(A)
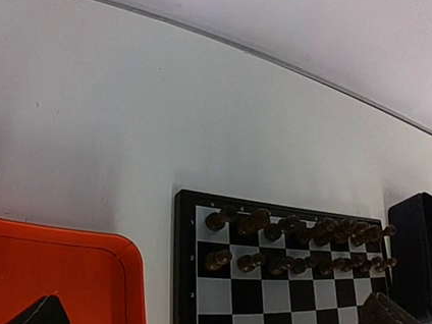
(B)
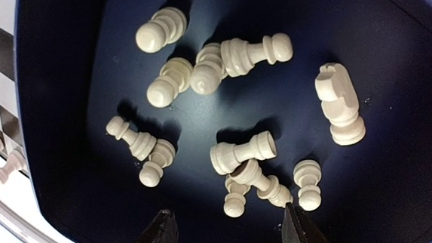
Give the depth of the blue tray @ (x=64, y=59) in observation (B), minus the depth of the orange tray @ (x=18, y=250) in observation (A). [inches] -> -5.1
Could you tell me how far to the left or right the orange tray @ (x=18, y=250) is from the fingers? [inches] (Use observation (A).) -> 5.8 left
